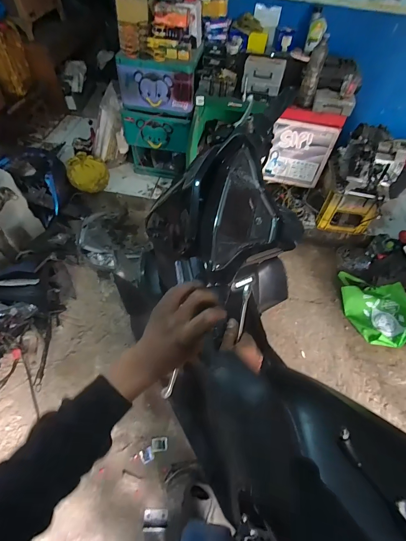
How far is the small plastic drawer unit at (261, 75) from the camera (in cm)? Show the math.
Opposite edges: (243, 71), (282, 78)
True size ≈ 20.0 cm
Size in the image = √((282 − 243)² + (78 − 71)²) = 40 px
Focal length ≈ 290 px
Depth = focal length × true size ÷ size in the image = 290 × 20.0 ÷ 40 = 145.0 cm
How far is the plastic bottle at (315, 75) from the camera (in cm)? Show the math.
Opposite edges: (325, 33), (303, 107)
True size ≈ 37.7 cm
Size in the image = √((325 − 303)² + (107 − 33)²) = 77 px
Depth = focal length × true size ÷ size in the image = 290 × 37.7 ÷ 77 = 142.0 cm
